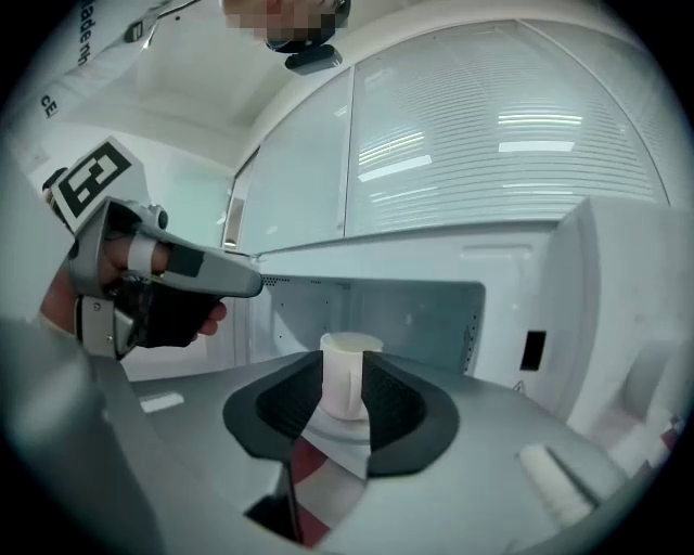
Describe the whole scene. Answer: A gripper with dark jaws holds a pale cup in front of an open white appliance with an empty cavity. On the left, a hand holds another grey and black gripper device with a black-and-white square marker on it. Behind them are glossy panels reflecting bright lights and striped lines.
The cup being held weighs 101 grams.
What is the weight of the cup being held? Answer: 101 grams.
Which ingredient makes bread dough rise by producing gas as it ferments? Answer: Yeast.
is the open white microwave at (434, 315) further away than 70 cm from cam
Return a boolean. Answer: false
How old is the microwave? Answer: I can't tell the microwave's age from the photo.
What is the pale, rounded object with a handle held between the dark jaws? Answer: It is a white cup.
